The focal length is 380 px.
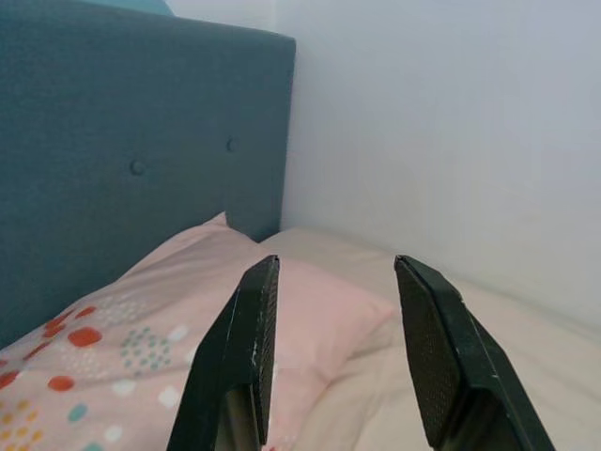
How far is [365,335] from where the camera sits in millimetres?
603

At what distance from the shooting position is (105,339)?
40.3cm

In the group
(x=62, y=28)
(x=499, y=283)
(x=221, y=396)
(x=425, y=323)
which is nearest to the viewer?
(x=221, y=396)

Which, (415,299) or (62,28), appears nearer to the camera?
(415,299)

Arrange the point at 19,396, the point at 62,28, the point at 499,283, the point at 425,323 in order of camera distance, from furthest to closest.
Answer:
the point at 499,283, the point at 62,28, the point at 19,396, the point at 425,323

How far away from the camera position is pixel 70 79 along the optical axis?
44.5 cm

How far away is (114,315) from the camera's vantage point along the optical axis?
0.441 m

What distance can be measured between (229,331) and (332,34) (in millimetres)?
850

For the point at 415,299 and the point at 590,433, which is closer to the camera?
the point at 415,299

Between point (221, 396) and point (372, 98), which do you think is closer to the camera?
point (221, 396)

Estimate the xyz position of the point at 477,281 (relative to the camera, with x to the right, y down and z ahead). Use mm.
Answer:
(387, 135, 826)

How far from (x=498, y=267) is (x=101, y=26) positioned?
0.817 metres

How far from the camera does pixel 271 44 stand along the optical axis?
769 mm

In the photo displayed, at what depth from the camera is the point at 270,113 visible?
828 mm

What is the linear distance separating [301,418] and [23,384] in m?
0.290

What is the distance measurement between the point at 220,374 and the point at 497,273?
856 millimetres

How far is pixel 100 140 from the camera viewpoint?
498 millimetres

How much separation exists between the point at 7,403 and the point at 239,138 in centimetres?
55.9

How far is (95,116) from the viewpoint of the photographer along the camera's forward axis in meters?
0.485

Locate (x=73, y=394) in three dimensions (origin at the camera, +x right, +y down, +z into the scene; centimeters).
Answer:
(-20.8, 16.0, 34.3)

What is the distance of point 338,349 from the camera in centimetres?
53.5

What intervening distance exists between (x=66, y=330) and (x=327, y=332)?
0.316 m

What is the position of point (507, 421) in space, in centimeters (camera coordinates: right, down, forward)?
(3.4, 3.3, 6.2)
